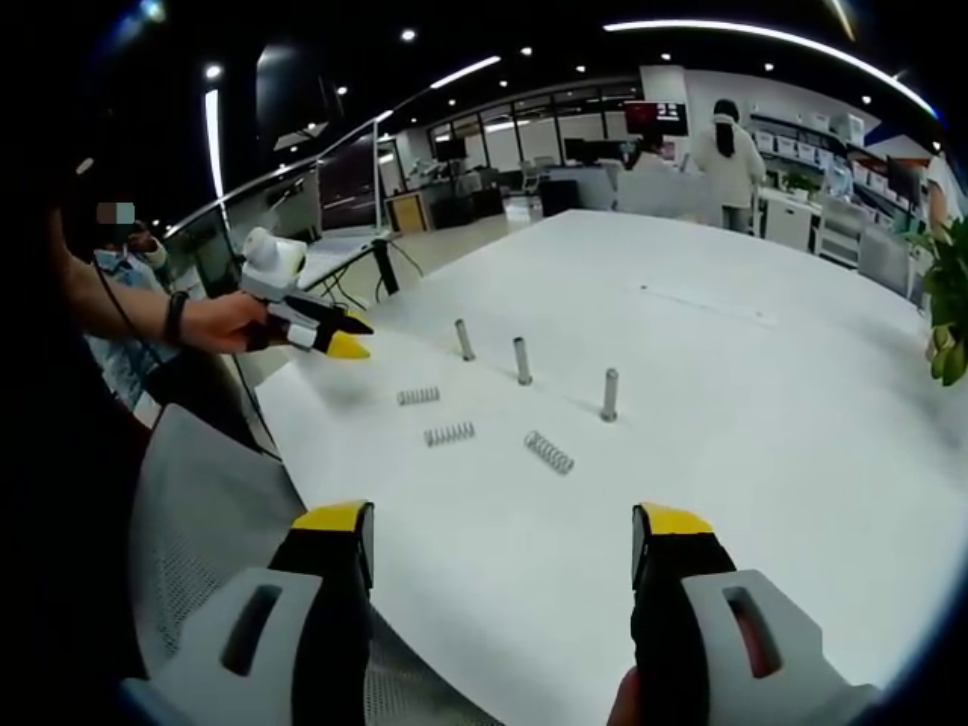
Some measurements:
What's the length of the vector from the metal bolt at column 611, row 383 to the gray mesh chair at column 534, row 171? 5768 mm
